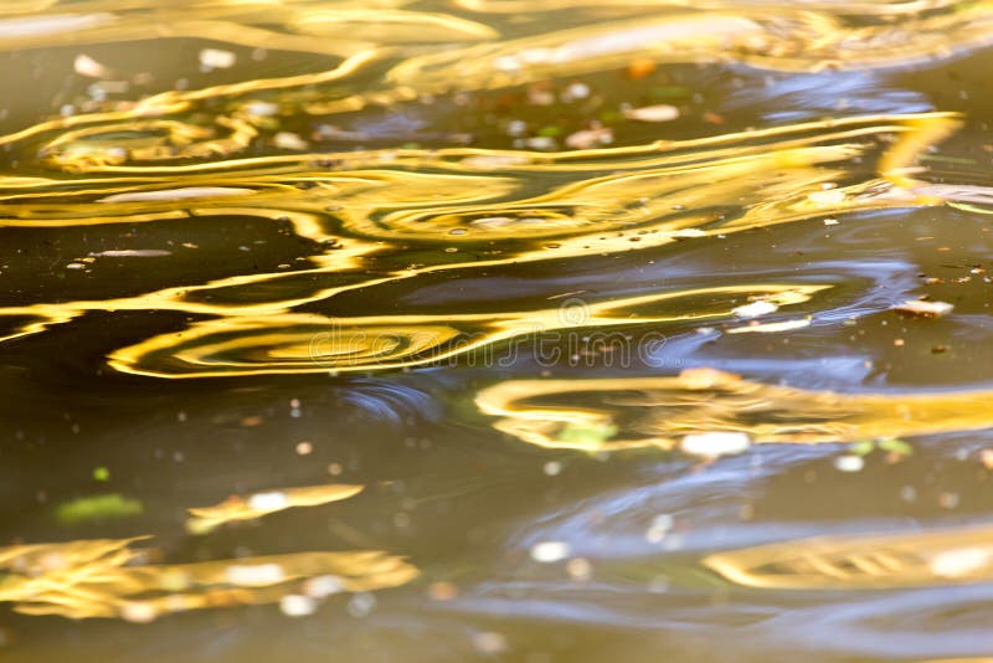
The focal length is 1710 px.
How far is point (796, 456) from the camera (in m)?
0.790
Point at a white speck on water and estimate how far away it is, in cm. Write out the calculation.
Pixel: (132, 253)
Edges: (91, 255), (171, 252)
Span in the image = sqrt((171 - 91)^2 + (255 - 252)^2) = 80 px
Actual span: about 4.9 cm
Distance = focal length * actual span / span in the image = 1710 * 4.9 / 80 = 104.7 cm
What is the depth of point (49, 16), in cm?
133.3
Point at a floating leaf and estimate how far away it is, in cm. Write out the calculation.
Pixel: (98, 508)
Edges: (56, 513), (140, 504)
Span in the image = sqrt((140 - 56)^2 + (513 - 504)^2) = 84 px
Actual span: about 3.8 cm
Distance = focal length * actual span / span in the image = 1710 * 3.8 / 84 = 77.4 cm
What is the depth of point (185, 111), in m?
1.253
